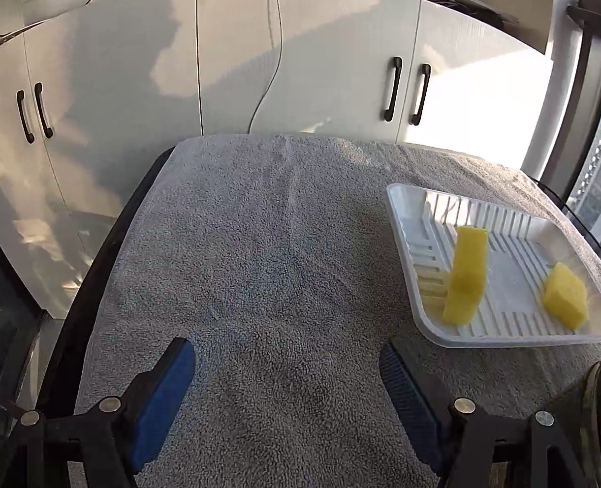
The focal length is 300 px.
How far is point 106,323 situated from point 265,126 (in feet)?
1.488

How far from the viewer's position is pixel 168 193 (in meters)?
0.323

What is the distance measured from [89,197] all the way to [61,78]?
0.295 meters

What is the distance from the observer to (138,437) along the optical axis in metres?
0.056

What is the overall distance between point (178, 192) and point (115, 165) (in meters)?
0.348

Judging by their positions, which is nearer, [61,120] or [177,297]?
[177,297]

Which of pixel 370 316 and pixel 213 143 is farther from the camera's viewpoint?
pixel 213 143

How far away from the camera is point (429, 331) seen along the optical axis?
173 mm

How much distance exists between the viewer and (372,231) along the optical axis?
296 mm

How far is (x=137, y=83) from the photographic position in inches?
17.41

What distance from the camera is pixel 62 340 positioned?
0.174 m

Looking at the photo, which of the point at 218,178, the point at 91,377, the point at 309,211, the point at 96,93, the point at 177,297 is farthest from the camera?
the point at 96,93

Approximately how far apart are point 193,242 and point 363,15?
0.469m

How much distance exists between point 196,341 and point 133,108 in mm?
498

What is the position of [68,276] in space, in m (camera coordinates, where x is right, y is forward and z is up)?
(-0.728, 0.746, -0.091)

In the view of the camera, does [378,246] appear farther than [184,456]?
Yes

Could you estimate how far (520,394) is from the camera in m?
0.166

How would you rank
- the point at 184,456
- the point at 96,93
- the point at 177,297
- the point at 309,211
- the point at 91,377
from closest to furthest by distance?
the point at 184,456, the point at 91,377, the point at 177,297, the point at 309,211, the point at 96,93

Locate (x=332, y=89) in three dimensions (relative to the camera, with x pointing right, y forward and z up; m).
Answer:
(0.060, 0.500, 0.281)

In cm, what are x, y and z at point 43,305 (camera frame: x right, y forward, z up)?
(-97.6, 83.0, -21.7)

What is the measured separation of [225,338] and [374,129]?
1.661 ft

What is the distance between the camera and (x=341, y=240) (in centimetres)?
28.2

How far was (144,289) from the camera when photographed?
8.47 inches
